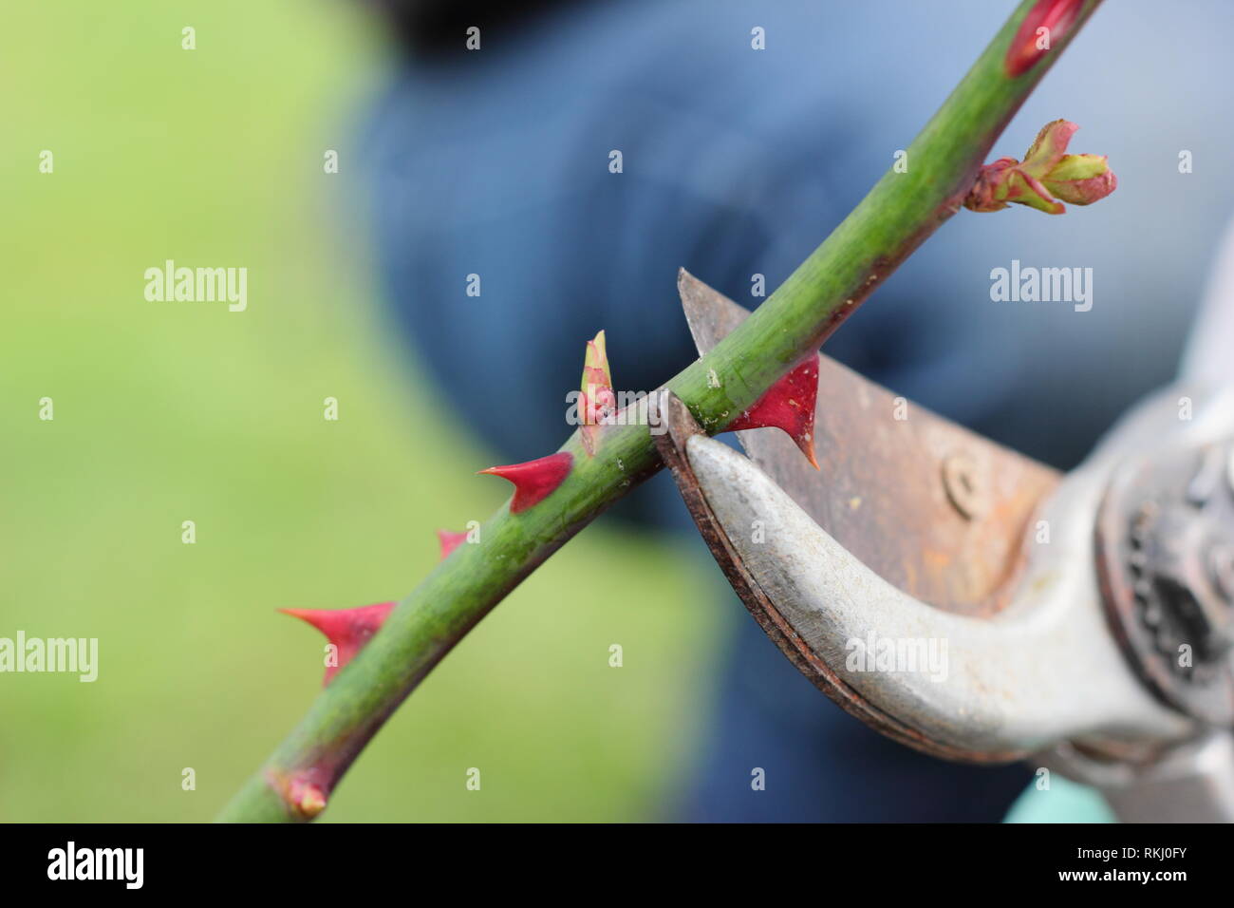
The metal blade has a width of 2.2 cm.
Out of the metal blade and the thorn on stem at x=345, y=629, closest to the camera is the thorn on stem.
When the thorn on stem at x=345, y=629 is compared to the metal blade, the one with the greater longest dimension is the metal blade.
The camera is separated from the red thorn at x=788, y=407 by 17.8 cm.
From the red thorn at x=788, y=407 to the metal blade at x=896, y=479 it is 6.3 cm.
